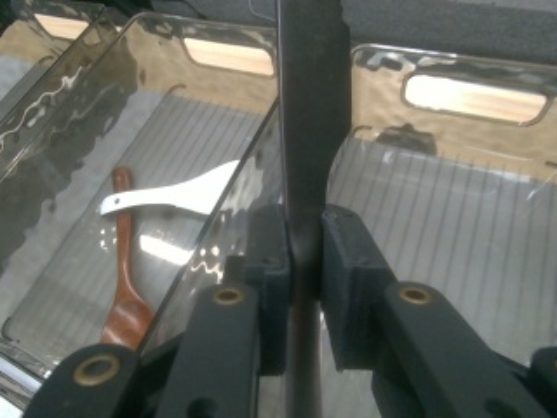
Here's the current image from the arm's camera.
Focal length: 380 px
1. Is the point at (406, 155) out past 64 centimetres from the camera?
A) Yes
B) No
B) No
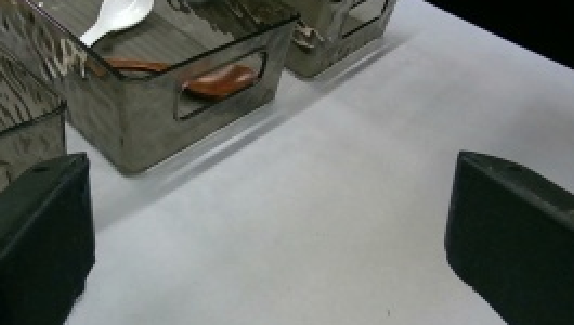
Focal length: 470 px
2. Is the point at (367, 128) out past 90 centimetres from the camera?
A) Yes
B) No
B) No
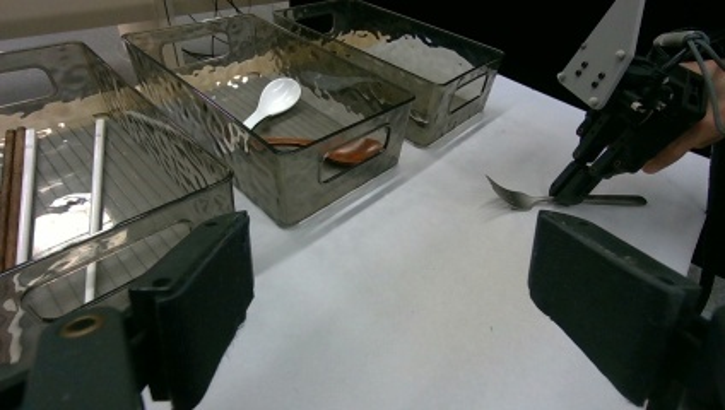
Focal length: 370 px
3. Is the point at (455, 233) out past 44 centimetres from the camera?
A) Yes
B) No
B) No
